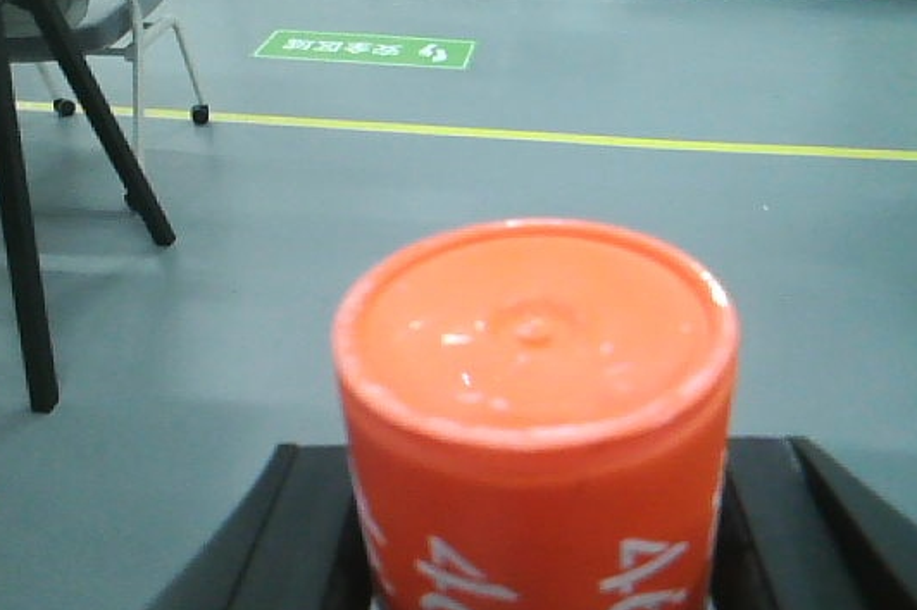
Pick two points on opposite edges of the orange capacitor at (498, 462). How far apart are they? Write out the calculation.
Actual span ≈ 3.8 cm
Opposite edges: (350, 462), (724, 462)
Apparent span = 724 - 350 = 374 px
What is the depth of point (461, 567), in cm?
8.1
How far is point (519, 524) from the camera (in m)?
0.077
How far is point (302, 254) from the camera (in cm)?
198.8
